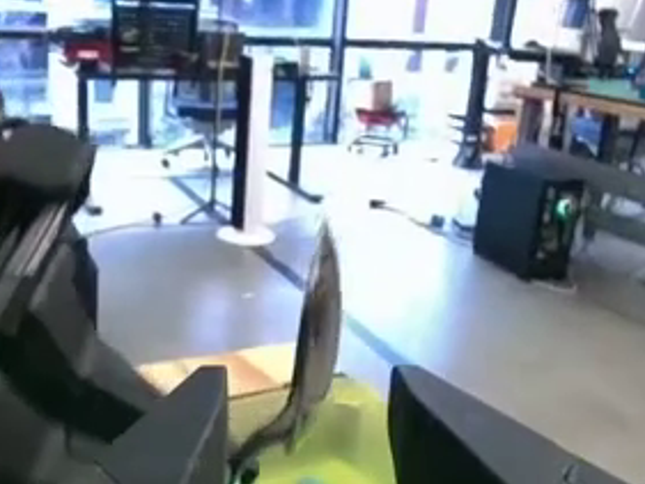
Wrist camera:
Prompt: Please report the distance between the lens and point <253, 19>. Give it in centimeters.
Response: It's about 482.1 centimeters away.

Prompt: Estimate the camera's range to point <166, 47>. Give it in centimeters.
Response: 375.3 centimeters or so.

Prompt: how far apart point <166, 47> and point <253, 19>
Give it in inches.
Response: Close to 47.4 inches.

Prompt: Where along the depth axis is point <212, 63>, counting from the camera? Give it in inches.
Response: 151.2 inches, roughly.

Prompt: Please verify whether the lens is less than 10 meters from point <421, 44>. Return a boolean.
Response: True

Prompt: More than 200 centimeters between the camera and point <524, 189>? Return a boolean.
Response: True

